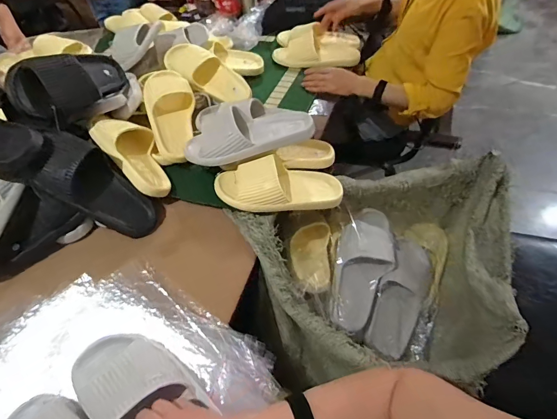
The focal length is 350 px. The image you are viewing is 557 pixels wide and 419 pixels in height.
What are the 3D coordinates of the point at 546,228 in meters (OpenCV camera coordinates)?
(1.411, 0.101, 1.864)

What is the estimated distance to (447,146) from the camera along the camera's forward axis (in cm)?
197.4

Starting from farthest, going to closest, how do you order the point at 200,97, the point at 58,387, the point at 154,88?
the point at 200,97 > the point at 154,88 > the point at 58,387

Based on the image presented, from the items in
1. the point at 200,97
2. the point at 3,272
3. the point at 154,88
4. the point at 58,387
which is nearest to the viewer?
the point at 58,387

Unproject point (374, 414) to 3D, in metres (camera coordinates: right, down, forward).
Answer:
(0.111, 0.238, 0.411)

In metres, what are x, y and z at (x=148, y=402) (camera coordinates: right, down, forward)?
(-0.164, 0.242, 0.445)

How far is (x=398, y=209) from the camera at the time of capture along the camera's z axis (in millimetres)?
886

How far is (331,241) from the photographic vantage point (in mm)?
837

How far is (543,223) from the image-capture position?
1863 millimetres

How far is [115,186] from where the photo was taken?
68.6cm

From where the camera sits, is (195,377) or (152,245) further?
(152,245)

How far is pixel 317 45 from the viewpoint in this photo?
1.141 meters

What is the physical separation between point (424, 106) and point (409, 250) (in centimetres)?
40.2

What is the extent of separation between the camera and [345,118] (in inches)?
48.55

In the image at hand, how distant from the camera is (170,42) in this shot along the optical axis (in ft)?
3.318

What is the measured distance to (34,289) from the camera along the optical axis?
24.18 inches

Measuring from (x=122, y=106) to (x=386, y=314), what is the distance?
2.523 feet

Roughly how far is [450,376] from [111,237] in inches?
26.19

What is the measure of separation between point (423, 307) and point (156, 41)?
99.6 centimetres

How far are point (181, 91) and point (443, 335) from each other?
80.2cm

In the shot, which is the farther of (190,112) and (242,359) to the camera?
(190,112)

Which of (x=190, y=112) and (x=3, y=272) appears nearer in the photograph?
(x=3, y=272)

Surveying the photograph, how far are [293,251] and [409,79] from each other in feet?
2.126
